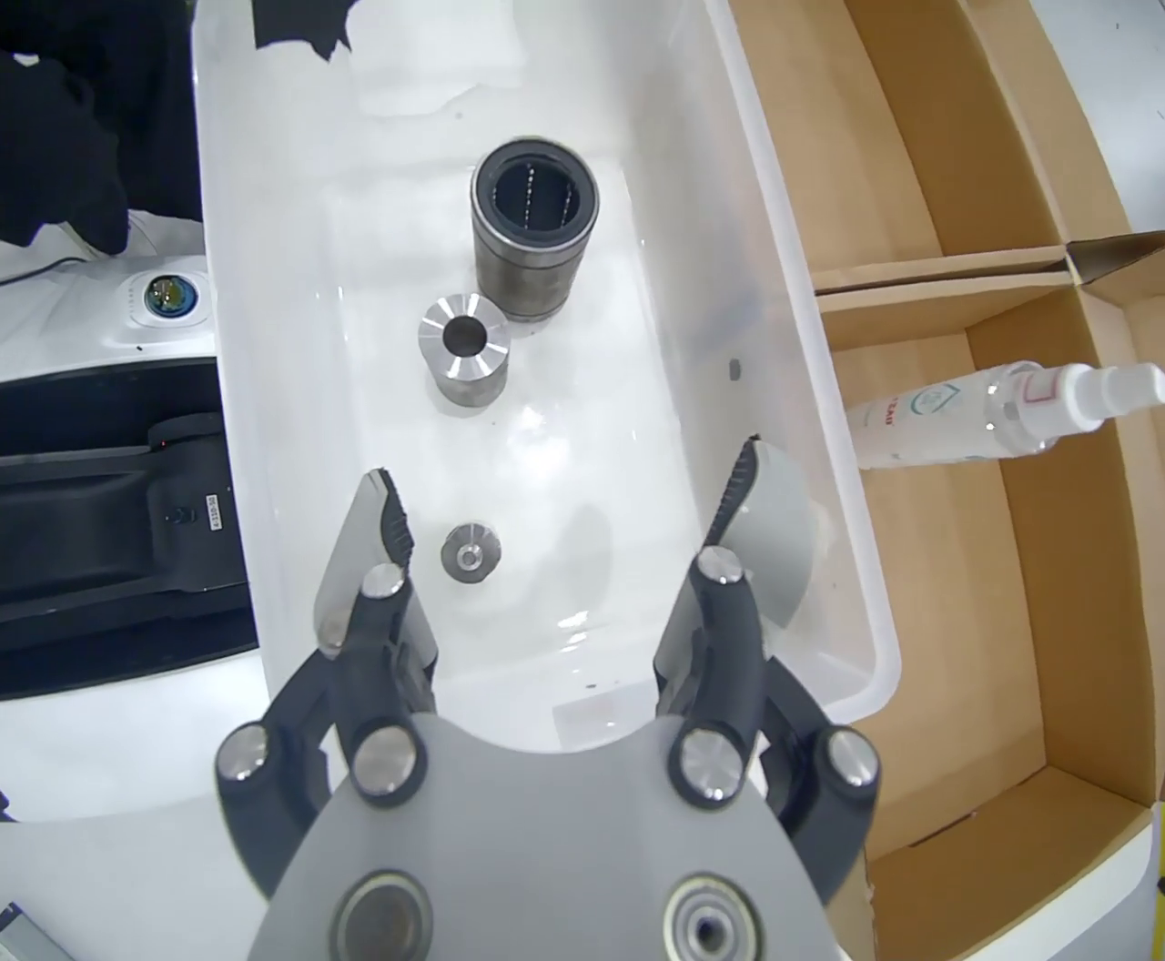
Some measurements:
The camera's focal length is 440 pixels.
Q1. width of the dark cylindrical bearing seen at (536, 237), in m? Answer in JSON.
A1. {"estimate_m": 0.048}

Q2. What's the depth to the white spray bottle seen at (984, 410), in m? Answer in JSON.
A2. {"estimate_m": 0.168}

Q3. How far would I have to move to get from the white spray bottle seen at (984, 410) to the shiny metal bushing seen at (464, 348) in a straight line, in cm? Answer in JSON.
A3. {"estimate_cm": 22.2}

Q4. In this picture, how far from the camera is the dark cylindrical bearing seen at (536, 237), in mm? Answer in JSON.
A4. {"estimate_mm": 167}

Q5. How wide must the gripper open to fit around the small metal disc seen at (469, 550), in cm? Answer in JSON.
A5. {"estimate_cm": 2.5}

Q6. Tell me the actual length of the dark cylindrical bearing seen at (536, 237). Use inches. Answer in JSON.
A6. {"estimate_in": 3.1}

